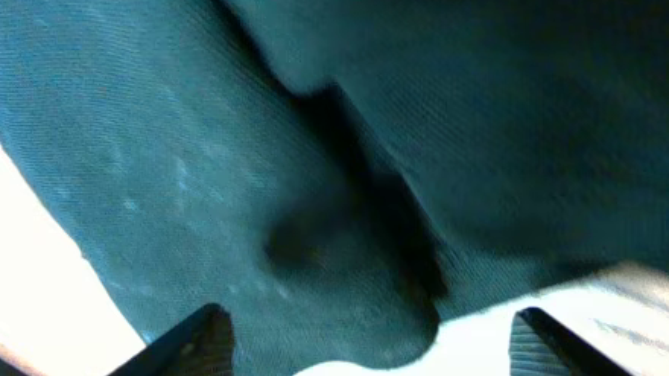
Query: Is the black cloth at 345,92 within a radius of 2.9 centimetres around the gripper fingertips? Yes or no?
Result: No.
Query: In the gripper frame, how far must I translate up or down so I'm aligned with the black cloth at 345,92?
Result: 4.1 centimetres up.
